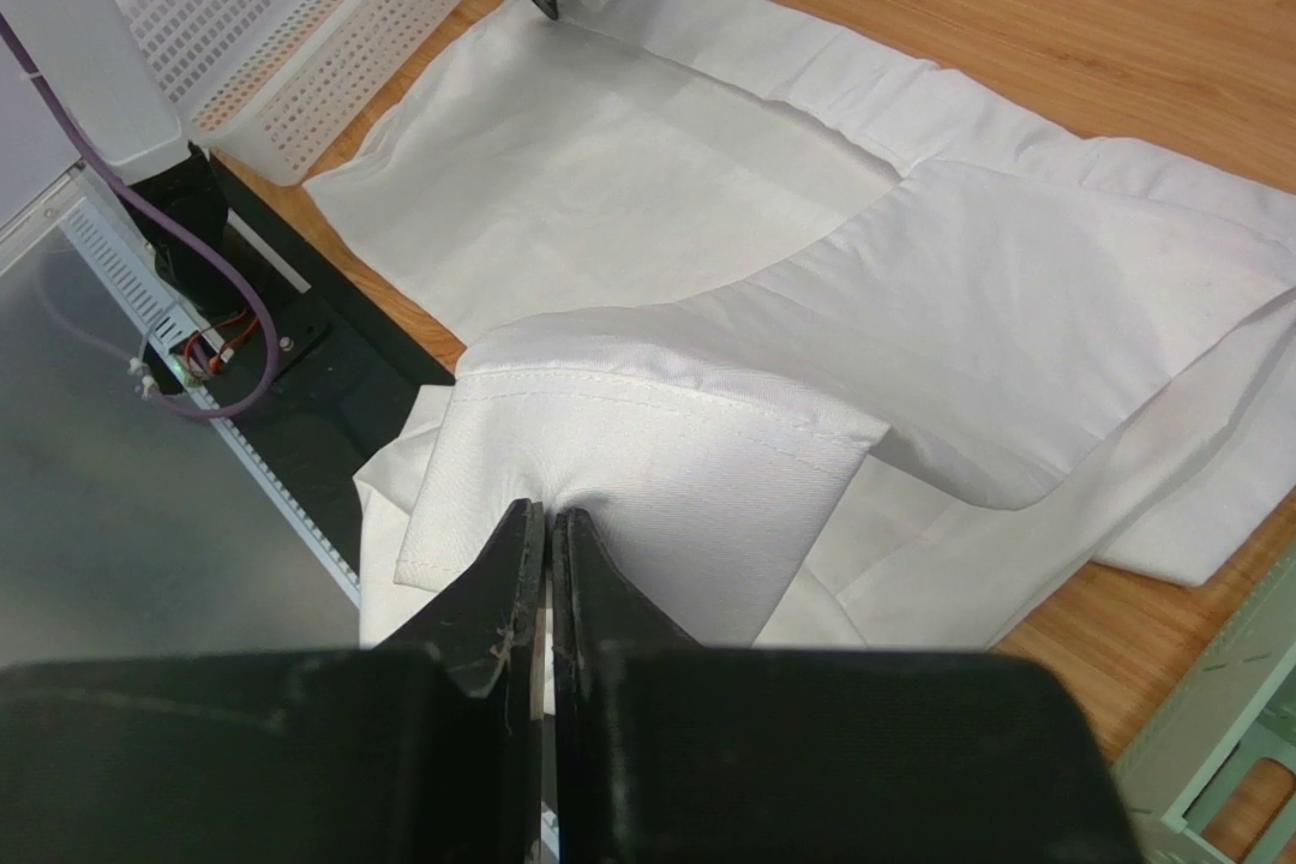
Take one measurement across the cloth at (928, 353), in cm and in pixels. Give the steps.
Physical size: about 59.0 cm
Endpoints: (354, 251), (1245, 410)
Size in the image = sqrt((1245 - 354)^2 + (410 - 251)^2) = 905 px
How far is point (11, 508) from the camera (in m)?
0.622
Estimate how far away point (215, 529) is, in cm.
55.6
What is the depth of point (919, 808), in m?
0.030
